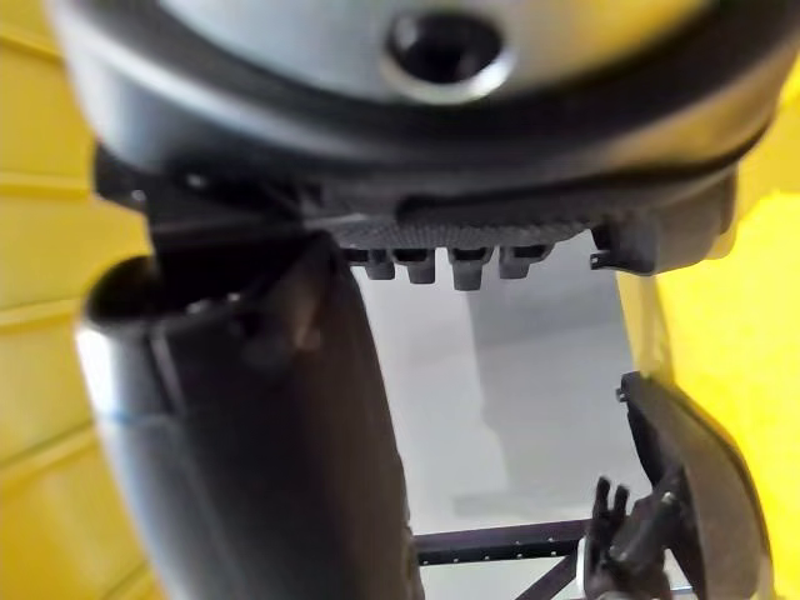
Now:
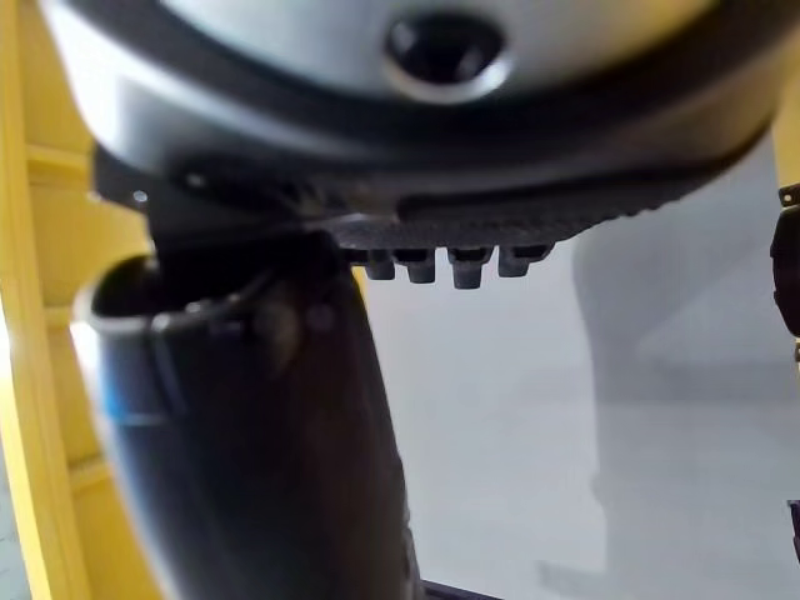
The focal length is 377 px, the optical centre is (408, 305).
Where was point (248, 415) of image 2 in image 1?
on the gripper
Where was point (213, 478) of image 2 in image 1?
on the gripper
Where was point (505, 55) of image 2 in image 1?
moved
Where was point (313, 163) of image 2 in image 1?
on the gripper
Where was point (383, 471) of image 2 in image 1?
on the gripper
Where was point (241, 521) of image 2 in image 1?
on the gripper
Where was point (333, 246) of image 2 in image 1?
on the gripper
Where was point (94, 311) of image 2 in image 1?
on the gripper
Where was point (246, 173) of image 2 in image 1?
on the gripper
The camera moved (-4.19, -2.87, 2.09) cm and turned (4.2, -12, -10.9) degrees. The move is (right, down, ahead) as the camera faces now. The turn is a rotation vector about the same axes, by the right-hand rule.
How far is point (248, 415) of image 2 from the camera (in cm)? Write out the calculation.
Match in image 1: it moves with the camera, so can't triangulate
Depth ≈ 5.4 cm
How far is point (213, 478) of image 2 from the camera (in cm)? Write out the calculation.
Match in image 1: it moves with the camera, so can't triangulate
Depth ≈ 5.4 cm
